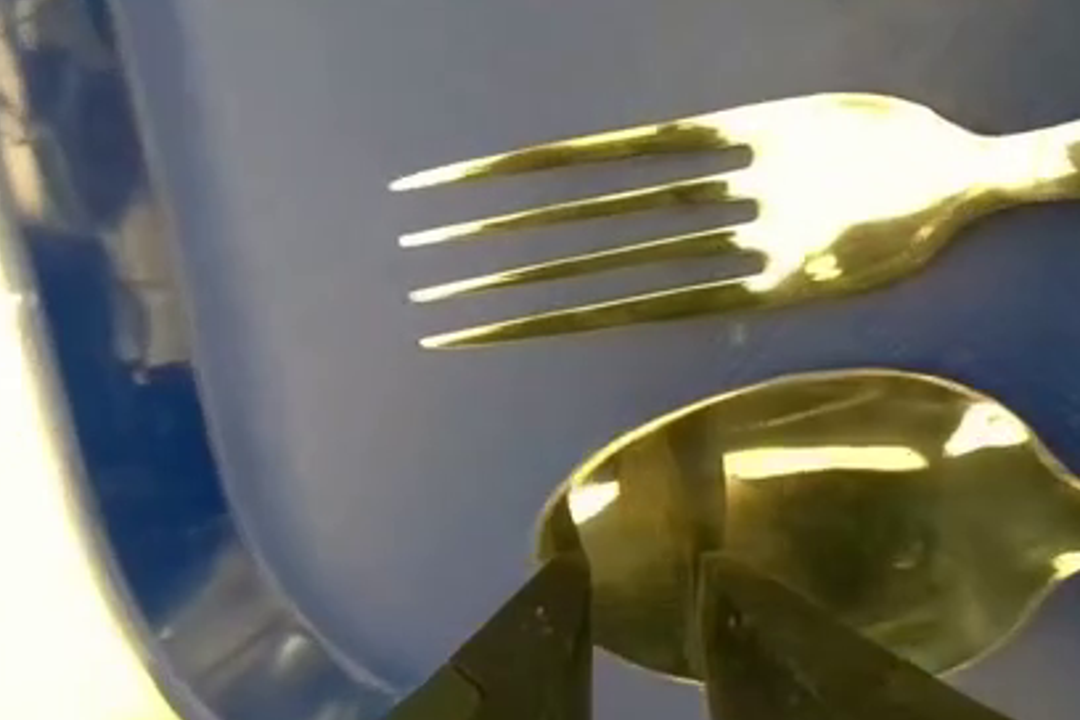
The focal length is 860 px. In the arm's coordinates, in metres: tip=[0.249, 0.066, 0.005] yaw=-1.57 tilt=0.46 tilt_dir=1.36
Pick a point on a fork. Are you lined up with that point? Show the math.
Fork: at (784, 207)
Where the gripper would land: (669, 587)
Error right in the image: about 0.010 m
Error up in the image: about 0.048 m
Image right, in the arm's axes = (cos(yaw), sin(yaw)) = (cos(-1.57), sin(-1.57)) = (0.001, -1.000)
Image up, in the arm's axes = (-sin(yaw), cos(yaw)) = (1.000, 0.001)
Move = error right * image right + error up * image up = 0.010 * (0.001, -1.000) + 0.048 * (1.000, 0.001) = (0.048, -0.010) m
Target = tip + move = (0.249, 0.066) + (0.048, -0.010) = (0.297, 0.056) m
Distance to move = sqrt(0.048^2 + (-0.010)^2) = 0.049 m
Lined up (within 0.02 m)? 0.049 >= 0.02, so no
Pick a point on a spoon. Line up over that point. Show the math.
Spoon: at (890, 533)
Where the gripper would land: (669, 587)
Error right in the image: about 0.027 m
Error up in the image: about 0.009 m
Image right, in the arm's axes = (cos(yaw), sin(yaw)) = (cos(-1.57), sin(-1.57)) = (0.001, -1.000)
Image up, in the arm's axes = (-sin(yaw), cos(yaw)) = (1.000, 0.001)
Move = error right * image right + error up * image up = 0.027 * (0.001, -1.000) + 0.009 * (1.000, 0.001) = (0.009, -0.027) m
Target = tip + move = (0.249, 0.066) + (0.009, -0.027) = (0.258, 0.039) m
Distance to move = sqrt(0.009^2 + (-0.027)^2) = 0.028 m
Lined up already (within 0.02 m)? 0.028 >= 0.02, so no
